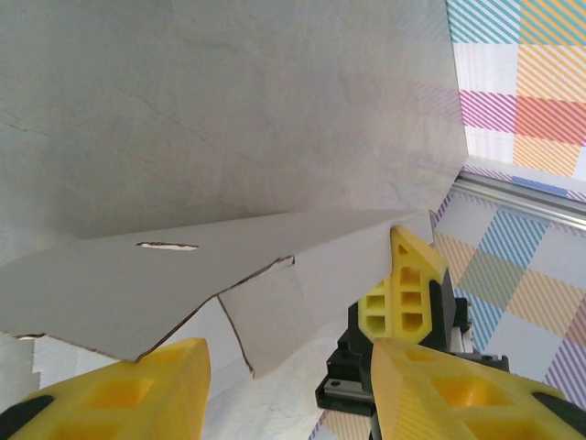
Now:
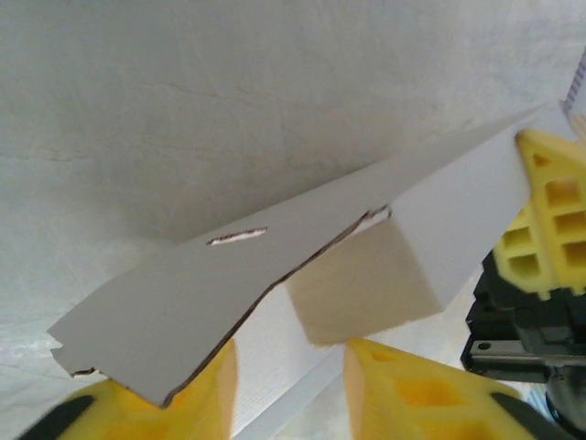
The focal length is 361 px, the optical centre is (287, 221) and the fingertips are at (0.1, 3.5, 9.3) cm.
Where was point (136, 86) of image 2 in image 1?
[115, 91]
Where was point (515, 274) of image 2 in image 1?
[368, 328]
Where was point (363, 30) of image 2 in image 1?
[307, 116]
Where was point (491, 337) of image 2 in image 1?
[341, 377]
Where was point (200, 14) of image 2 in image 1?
[190, 57]
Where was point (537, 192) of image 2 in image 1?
[395, 271]
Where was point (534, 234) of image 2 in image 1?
[387, 301]
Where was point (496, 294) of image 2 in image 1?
[353, 342]
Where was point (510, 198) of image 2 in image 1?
[376, 271]
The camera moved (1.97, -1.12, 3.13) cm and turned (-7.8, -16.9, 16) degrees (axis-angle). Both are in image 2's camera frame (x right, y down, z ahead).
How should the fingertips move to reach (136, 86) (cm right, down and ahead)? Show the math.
Match in image 1: (115, 91)
Lens distortion: small
Without the rotation = (115, 91) rotated by (7.8, 16.9, -16) degrees = (193, 86)
Shift in x = 193 - 136 = 57 px
Pixels from centre = 193 - 287 = -94 px
Depth = (focal length * move right - pixels from centre * move ahead) / shift = (361 * 1.97 - (-94) * 3.13) / 57 = (711.17 - (-294.22)) / 57 = 1005.39 / 57 = 17.6 cm
Right of the camera = (x - centre x) * depth / focal length = (136 - 287) * 17.6 / 361 = -7.4 cm
Down from the camera = (y - centre y) * depth / focal length = (86 - 221) * 17.6 / 361 = -6.6 cm
Offset = (right, down, depth) - fingertips = (-7.4, -6.6, 17.6) - (0.1, 3.5, 9.3) = (-7.5, -10.1, 8.3) cm
Is that point where the fingertips would close? no
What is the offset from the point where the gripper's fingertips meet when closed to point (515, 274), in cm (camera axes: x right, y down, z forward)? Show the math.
Match in image 1: (368, 328)
Lens distortion: small
Without the rotation = (368, 328) rotated by (7.8, 16.9, -16) degrees = (510, 242)
Shift in y = 242 - 274 = -32 px
Pixels from centre = 242 - 221 = 21 px
Depth = (focal length * move down - pixels from centre * move ahead) / shift = (361 * (-1.12) - 21 * 3.13) / (-32) = (-404.32 - 65.73) / (-32) = -470.05 / (-32) = 14.7 cm
Right of the camera = (x - centre x) * depth / focal length = (515 - 287) * 14.7 / 361 = 9.3 cm
Down from the camera = (y - centre y) * depth / focal length = (274 - 221) * 14.7 / 361 = 2.2 cm
Offset = (right, down, depth) - fingertips = (9.3, 2.2, 14.7) - (0.1, 3.5, 9.3) = (9.2, -1.3, 5.4) cm
Is that point where the fingertips would close? no
